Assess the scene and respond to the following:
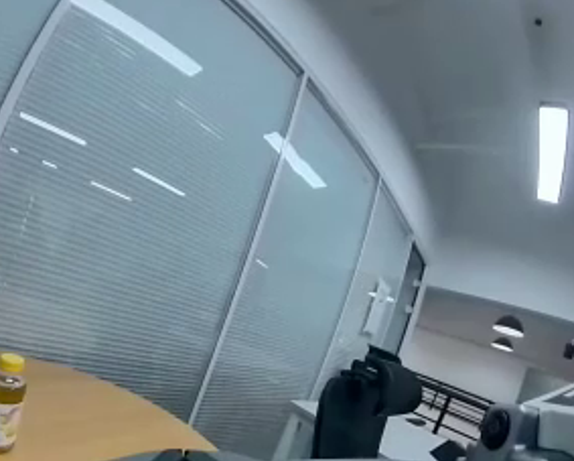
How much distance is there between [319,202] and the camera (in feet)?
6.211

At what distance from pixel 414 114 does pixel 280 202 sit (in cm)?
210.0

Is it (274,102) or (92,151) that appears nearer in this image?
(92,151)

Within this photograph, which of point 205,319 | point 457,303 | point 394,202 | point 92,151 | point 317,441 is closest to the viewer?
point 317,441

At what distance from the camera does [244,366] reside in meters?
1.479

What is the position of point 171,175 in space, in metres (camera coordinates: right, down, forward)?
(-0.411, -0.215, 1.091)

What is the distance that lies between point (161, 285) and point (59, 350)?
17.53 inches

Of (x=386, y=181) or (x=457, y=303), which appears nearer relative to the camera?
(x=386, y=181)

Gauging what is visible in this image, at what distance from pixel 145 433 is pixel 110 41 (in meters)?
1.211

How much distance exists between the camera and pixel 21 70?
0.654 m

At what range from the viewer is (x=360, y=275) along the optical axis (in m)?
2.433

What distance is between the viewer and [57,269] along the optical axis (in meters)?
0.762

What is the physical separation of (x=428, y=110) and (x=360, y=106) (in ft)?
3.623

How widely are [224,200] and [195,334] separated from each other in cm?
59.0

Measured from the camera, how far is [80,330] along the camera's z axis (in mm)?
814

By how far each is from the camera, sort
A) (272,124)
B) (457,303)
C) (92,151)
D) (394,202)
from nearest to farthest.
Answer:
(92,151) → (272,124) → (394,202) → (457,303)

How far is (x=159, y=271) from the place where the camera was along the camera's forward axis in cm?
106.2

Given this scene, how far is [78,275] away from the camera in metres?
0.814

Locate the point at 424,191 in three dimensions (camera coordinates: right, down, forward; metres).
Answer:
(1.541, -0.456, 3.601)

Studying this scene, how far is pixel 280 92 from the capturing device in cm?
157.6

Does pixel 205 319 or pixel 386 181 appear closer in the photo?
pixel 205 319

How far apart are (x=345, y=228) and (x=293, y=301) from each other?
68.9 cm

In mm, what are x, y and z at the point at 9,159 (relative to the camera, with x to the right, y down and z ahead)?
(-748, -252, 647)
